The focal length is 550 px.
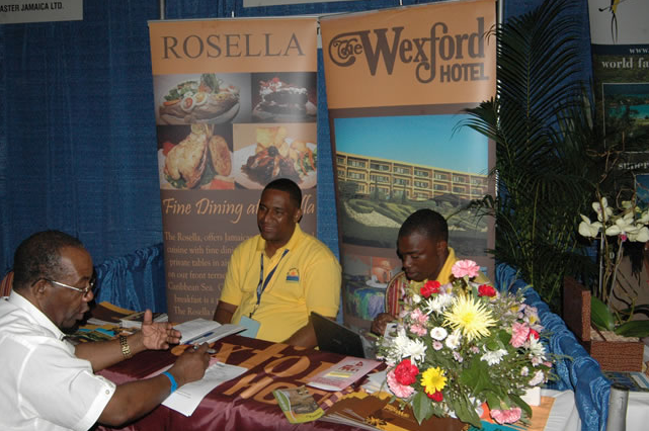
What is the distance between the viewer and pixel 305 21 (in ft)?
14.0

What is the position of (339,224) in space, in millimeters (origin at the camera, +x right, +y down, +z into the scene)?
(119, 68, 4362)

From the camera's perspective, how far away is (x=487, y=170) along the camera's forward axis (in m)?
3.66

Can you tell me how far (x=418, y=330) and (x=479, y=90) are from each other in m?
2.33

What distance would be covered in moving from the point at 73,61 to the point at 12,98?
834 mm

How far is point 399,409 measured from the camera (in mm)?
1884

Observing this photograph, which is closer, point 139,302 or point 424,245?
point 424,245

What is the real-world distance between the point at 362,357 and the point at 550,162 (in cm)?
207

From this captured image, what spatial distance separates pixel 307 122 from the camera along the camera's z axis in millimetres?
4376

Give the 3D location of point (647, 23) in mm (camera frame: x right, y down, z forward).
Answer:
(2500, -1486, 4359)

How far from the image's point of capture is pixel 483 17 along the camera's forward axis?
3.54 meters

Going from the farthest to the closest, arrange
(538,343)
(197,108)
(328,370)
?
(197,108) → (328,370) → (538,343)

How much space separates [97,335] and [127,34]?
3.84 meters

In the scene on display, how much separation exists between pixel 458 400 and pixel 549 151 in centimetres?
244

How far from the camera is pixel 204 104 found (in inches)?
175

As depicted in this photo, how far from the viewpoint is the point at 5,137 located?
5846 mm

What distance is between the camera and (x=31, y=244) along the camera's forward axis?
70.8 inches

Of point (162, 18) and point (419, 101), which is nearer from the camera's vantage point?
point (419, 101)

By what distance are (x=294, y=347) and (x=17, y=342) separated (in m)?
1.20

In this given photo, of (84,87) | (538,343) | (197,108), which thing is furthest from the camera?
(84,87)

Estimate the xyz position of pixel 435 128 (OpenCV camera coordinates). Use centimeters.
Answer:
(76, -59, 380)

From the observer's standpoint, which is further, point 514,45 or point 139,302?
point 139,302

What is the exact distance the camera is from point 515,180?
11.9ft
